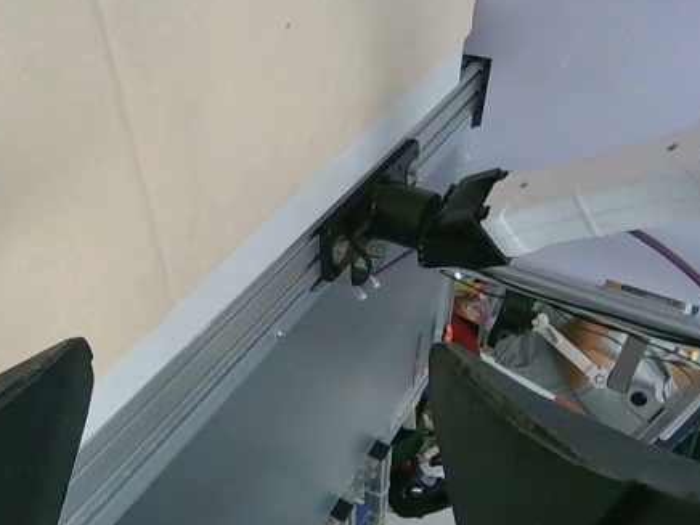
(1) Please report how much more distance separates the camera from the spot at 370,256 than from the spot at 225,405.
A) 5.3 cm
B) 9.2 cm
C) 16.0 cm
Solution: C
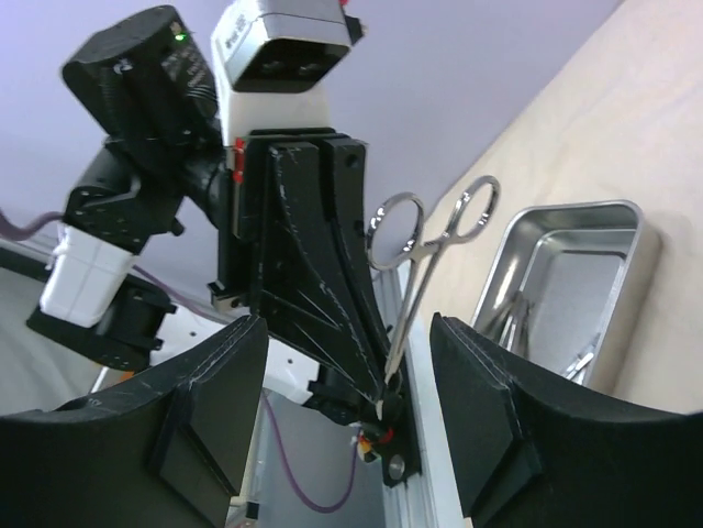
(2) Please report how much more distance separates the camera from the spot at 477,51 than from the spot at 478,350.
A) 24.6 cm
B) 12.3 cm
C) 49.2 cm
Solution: C
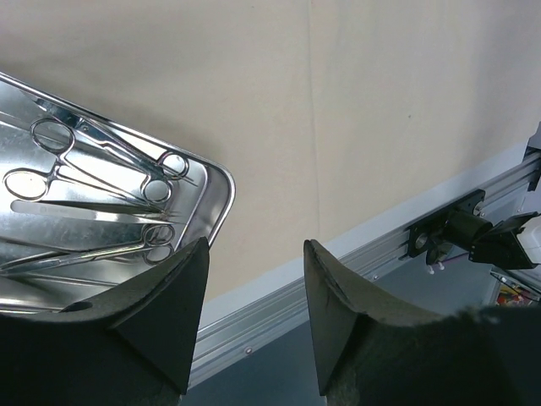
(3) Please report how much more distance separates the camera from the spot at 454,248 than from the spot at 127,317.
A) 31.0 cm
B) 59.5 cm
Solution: B
